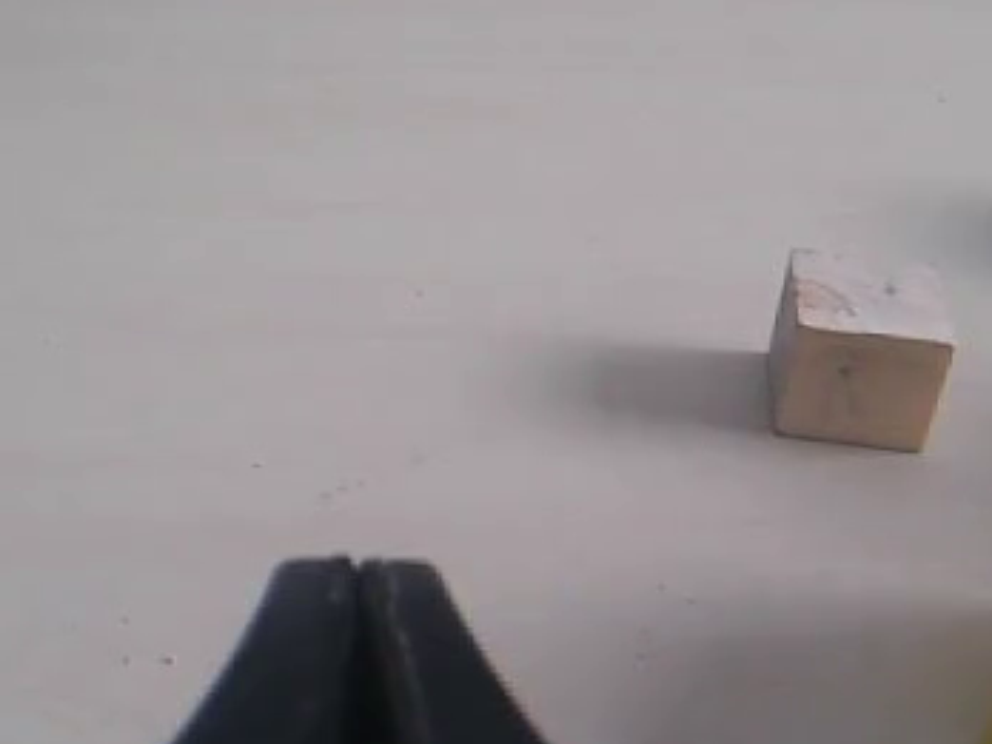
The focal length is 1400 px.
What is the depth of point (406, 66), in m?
0.585
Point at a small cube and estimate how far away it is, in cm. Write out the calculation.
Location: (862, 340)
Edges: (847, 444), (873, 266)
Apparent size = √((873 - 847)² + (444 - 266)²) = 180 px
Actual size ≈ 5.0 cm
Distance from the camera = focal length × actual size / apparent size = 1400 × 5.0 / 180 = 38.9 cm
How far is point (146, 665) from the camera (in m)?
0.334
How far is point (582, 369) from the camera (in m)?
0.422
